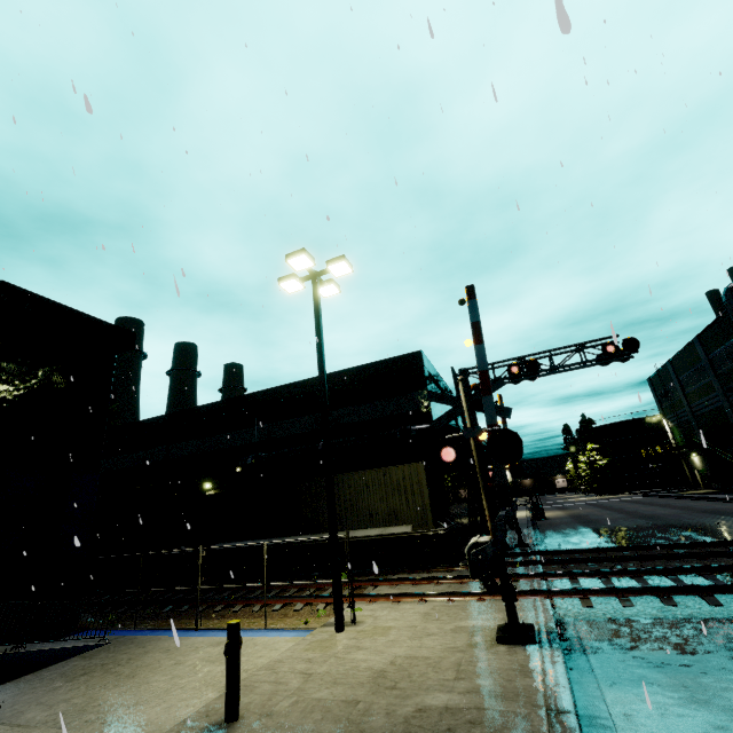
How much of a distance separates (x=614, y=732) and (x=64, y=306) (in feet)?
58.6

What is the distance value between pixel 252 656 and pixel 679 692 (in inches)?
295

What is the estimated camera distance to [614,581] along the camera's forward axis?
1023 centimetres

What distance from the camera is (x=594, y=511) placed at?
35.8 m

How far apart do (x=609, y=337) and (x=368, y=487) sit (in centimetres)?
1309

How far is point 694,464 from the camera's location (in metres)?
44.4

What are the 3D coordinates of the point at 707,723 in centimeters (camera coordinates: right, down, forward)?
(412, 431, 443)

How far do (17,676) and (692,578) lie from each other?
16509 mm

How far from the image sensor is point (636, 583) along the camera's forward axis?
32.2ft

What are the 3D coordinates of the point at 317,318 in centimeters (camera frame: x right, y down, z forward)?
(-149, -146, 1125)

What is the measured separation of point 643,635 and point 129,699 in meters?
9.57

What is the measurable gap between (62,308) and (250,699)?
1394 centimetres

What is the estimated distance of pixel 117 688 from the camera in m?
6.99

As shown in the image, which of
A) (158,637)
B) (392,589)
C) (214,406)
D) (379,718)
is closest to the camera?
(379,718)

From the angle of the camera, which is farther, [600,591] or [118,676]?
[600,591]

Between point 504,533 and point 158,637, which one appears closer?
point 504,533

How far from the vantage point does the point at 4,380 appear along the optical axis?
1202 cm

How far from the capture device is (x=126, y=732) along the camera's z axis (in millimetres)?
5418

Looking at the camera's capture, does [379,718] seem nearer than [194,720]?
Yes

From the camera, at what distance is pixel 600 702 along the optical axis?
195 inches

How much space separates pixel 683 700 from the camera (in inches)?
194

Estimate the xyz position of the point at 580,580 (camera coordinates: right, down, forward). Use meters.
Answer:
(6.25, 6.25, 10.73)

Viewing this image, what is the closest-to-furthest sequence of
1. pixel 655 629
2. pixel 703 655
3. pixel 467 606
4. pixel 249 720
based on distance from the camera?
1. pixel 249 720
2. pixel 703 655
3. pixel 655 629
4. pixel 467 606
